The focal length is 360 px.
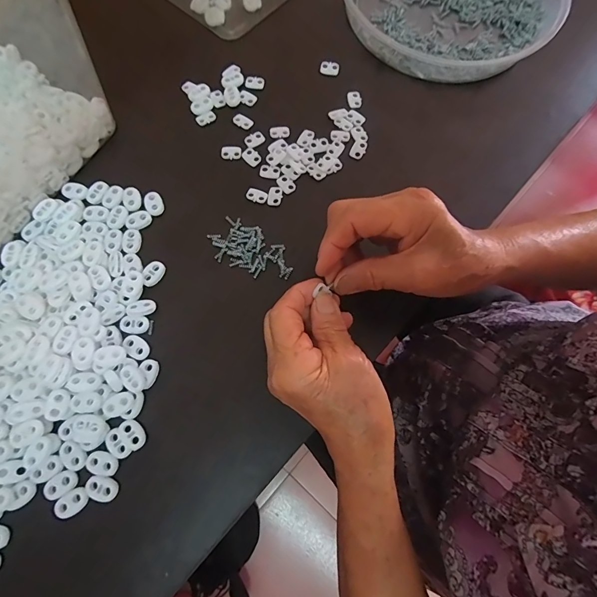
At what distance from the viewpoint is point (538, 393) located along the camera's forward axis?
10.44 inches

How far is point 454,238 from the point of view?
221 mm

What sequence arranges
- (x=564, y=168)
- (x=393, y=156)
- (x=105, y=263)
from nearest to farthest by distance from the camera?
(x=105, y=263) < (x=393, y=156) < (x=564, y=168)

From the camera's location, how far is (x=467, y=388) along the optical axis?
0.325m

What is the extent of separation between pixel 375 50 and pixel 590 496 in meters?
0.413

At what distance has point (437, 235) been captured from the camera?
0.220 metres

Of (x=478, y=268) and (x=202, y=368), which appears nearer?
(x=478, y=268)

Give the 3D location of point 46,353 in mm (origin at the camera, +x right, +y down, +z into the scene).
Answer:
(-183, 40, 265)

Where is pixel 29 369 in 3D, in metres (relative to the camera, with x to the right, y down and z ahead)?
(-0.197, 0.052, 0.267)

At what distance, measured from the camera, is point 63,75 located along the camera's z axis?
359 millimetres

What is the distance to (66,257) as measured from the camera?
300mm

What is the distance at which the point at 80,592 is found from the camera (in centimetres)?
30.5

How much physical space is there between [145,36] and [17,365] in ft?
1.129

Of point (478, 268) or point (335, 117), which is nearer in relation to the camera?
point (478, 268)

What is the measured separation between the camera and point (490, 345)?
0.333m

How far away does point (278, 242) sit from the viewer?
31.9 cm

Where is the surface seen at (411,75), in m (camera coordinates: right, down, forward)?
(0.116, -0.231, 0.376)

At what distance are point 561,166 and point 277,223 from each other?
141.2 centimetres

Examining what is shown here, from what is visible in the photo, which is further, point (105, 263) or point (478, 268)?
point (105, 263)

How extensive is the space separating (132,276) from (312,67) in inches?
11.08

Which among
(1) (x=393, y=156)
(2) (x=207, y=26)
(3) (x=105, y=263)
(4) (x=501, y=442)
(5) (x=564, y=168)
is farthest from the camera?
(5) (x=564, y=168)

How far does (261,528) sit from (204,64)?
101.3cm

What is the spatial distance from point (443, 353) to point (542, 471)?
0.157m
